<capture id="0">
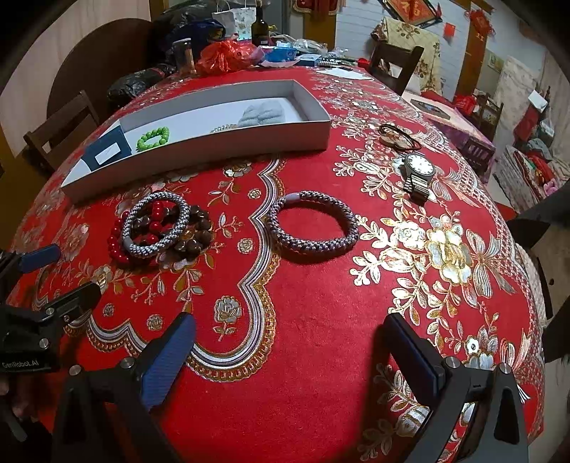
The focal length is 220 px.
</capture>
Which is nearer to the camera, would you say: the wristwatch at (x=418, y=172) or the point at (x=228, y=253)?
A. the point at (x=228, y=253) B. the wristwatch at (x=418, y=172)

A. the point at (x=228, y=253)

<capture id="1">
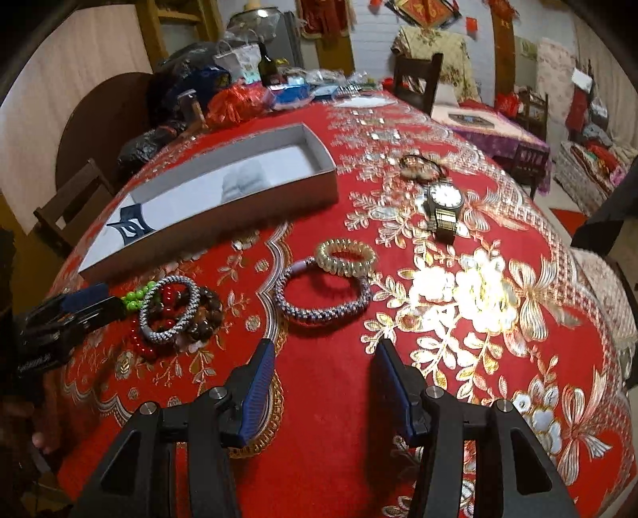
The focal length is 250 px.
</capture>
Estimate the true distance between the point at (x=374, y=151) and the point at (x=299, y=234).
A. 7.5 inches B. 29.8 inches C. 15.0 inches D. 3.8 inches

A. 7.5 inches

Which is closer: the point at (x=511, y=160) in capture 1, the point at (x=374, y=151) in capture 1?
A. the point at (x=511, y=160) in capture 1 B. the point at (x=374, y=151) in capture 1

B. the point at (x=374, y=151) in capture 1

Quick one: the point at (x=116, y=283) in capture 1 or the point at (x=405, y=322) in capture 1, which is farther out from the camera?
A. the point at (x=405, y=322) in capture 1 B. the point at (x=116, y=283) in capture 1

B. the point at (x=116, y=283) in capture 1

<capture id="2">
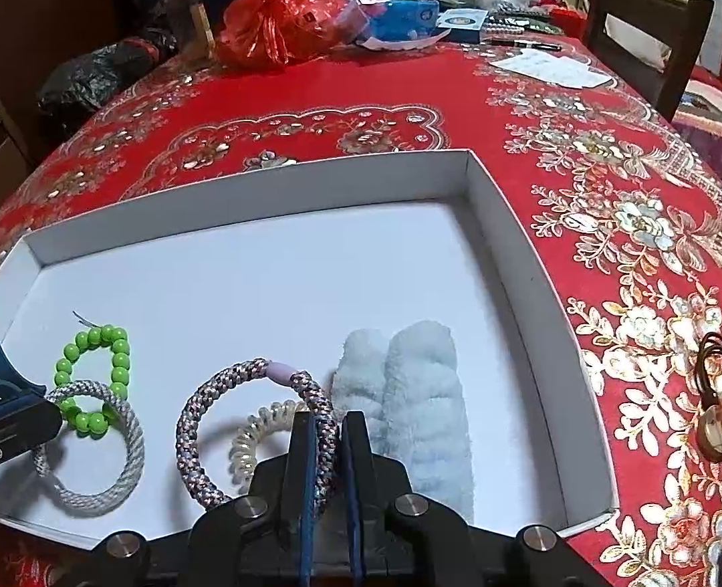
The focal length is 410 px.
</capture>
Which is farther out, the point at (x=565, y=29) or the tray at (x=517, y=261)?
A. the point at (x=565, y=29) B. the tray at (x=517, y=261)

A. the point at (x=565, y=29)

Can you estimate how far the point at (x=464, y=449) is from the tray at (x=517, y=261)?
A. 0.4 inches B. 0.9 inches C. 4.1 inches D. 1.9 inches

C. 4.1 inches

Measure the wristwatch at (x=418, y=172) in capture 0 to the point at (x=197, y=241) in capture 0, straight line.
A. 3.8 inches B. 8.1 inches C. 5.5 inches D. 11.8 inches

B. 8.1 inches

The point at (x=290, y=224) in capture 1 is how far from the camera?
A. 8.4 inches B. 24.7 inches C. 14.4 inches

A. 8.4 inches

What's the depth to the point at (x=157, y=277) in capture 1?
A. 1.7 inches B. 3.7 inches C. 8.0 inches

C. 8.0 inches

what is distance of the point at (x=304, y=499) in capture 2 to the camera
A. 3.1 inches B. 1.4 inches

A. 3.1 inches

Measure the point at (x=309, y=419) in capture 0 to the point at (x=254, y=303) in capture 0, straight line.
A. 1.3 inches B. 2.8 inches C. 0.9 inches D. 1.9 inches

B. 2.8 inches

